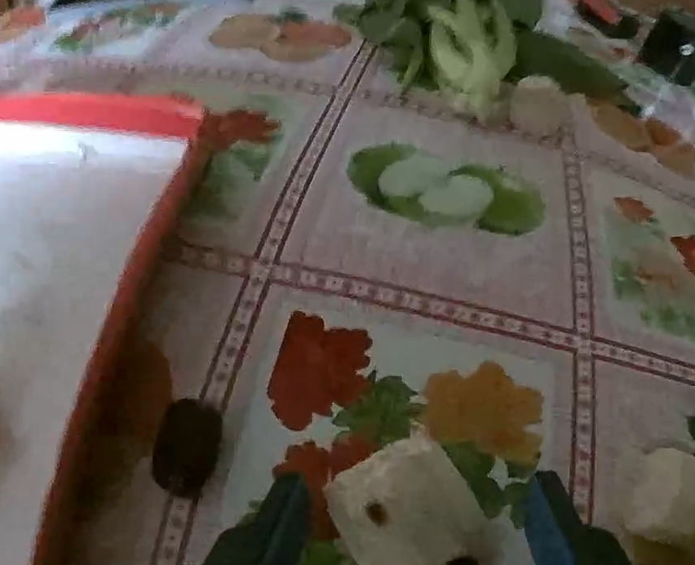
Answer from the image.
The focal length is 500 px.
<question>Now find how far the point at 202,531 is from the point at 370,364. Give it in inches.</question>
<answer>2.9 inches</answer>
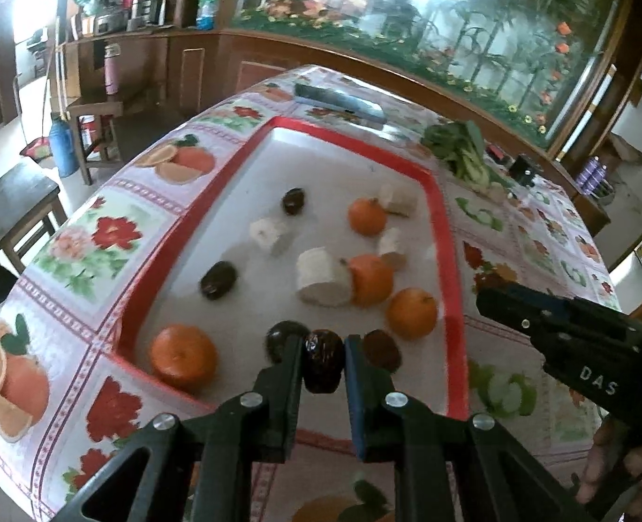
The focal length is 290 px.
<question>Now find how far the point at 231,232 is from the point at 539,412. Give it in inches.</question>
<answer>12.5 inches</answer>
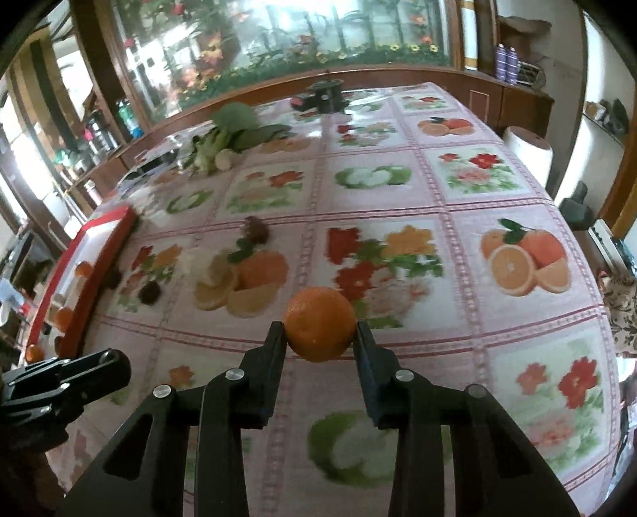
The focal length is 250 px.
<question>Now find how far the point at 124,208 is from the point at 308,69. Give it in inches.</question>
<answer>43.5 inches</answer>
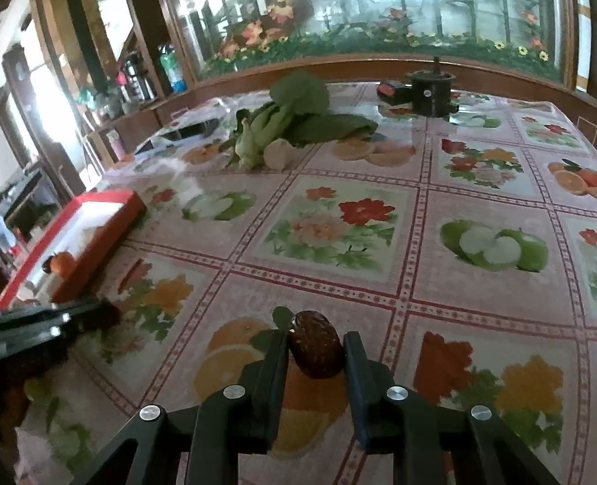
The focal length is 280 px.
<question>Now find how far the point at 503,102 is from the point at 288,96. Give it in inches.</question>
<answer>14.1 inches</answer>
